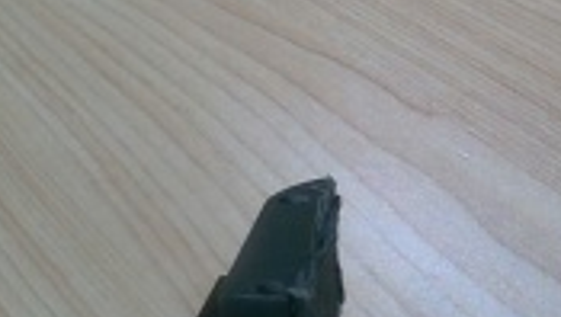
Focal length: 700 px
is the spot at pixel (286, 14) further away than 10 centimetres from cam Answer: yep
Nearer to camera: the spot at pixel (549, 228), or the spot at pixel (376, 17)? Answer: the spot at pixel (549, 228)
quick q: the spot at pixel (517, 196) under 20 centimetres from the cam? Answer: yep
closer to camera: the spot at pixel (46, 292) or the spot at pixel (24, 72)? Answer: the spot at pixel (46, 292)
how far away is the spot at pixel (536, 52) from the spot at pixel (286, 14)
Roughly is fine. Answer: 8 centimetres
